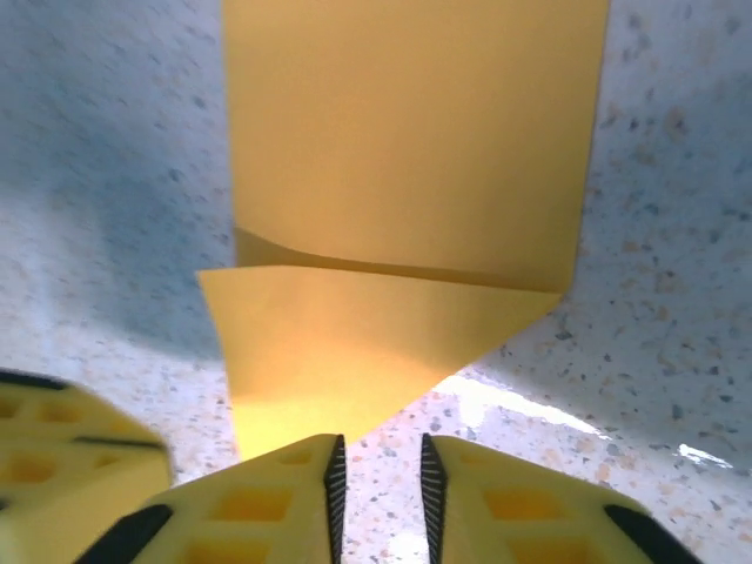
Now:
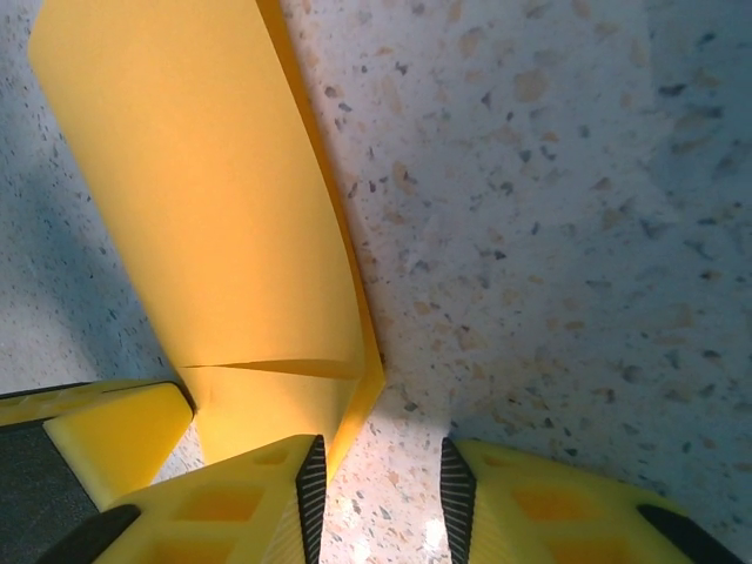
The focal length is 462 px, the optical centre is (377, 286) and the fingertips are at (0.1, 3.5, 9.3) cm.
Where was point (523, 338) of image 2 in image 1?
[727, 293]
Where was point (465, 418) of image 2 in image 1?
[624, 356]
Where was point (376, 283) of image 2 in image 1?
[588, 215]
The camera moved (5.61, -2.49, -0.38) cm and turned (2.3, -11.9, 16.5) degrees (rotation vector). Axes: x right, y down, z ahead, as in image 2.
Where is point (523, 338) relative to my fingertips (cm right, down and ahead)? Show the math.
Same point in image 1: (727, 293)
Lens distortion: small
With the camera's turn undone = (727, 293) rotated by (-2.3, 11.9, -16.5) degrees = (893, 179)
Disparity in x = 893 - 523 = 370 px
Pixels from centre = 893 - 377 = 516 px
Depth = (focal length · move right - pixels from centre · move ahead) / disparity = (462 · 5.61 - 516 · (-0.38)) / 370 = (2591.82 - (-196.08)) / 370 = 2787.9 / 370 = 7.5 cm
Right of the camera = (x - centre x) · depth / focal length = (523 - 377) · 7.5 / 462 = 2.4 cm
Down from the camera = (y - centre y) · depth / focal length = (338 - 286) · 7.5 / 462 = 0.8 cm
Offset = (right, down, depth) - fingertips = (2.4, 0.8, 7.5) - (0.1, 3.5, 9.3) = (2.3, -2.7, -1.8) cm
If I closed now, would that point be between the fingertips? no
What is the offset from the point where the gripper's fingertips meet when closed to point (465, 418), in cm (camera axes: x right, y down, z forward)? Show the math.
Same point in image 1: (624, 356)
Lens distortion: small
With the camera's turn undone = (624, 356) rotated by (-2.3, 11.9, -16.5) degrees = (780, 287)
Disparity in x = 780 - 465 = 315 px
Pixels from centre = 780 - 377 = 403 px
Depth = (focal length · move right - pixels from centre · move ahead) / disparity = (462 · 5.61 - 403 · (-0.38)) / 315 = (2591.82 - (-153.14)) / 315 = 2744.96 / 315 = 8.7 cm
Right of the camera = (x - centre x) · depth / focal length = (465 - 377) · 8.7 / 462 = 1.7 cm
Down from the camera = (y - centre y) · depth / focal length = (418 - 286) · 8.7 / 462 = 2.5 cm
Offset = (right, down, depth) - fingertips = (1.7, 2.5, 8.7) - (0.1, 3.5, 9.3) = (1.6, -1.0, -0.6) cm
If I closed now, would that point be between the fingertips? maybe
